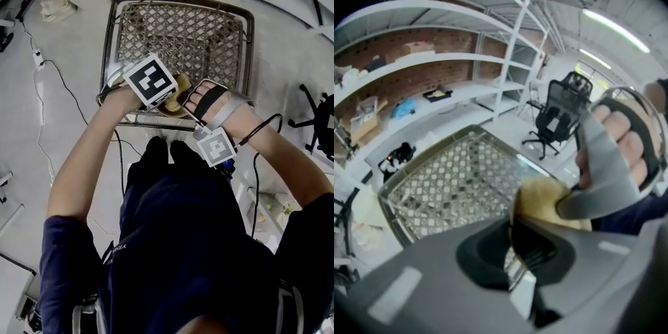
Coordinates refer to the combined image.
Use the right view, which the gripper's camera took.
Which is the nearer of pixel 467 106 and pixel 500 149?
pixel 500 149

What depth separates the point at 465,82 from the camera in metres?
1.08

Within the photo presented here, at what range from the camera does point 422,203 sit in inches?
11.67

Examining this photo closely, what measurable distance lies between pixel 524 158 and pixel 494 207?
282 millimetres

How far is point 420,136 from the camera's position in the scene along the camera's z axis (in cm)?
92.3

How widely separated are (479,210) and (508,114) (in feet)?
6.07

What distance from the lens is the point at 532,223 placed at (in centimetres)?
7.4

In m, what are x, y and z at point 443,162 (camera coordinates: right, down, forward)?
(-0.248, -0.021, 0.394)

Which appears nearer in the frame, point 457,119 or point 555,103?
point 555,103

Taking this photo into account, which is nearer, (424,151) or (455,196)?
(455,196)

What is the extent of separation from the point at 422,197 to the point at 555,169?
137.4 cm

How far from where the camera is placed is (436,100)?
0.68 metres

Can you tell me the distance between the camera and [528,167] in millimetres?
466

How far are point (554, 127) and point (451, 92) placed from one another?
1.14 meters

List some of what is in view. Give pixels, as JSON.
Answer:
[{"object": "mesh table", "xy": [452, 183]}]

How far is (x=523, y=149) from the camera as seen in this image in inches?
52.50

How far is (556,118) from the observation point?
91.3 centimetres

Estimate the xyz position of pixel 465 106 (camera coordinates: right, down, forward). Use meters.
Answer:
(-0.574, -0.960, 1.376)
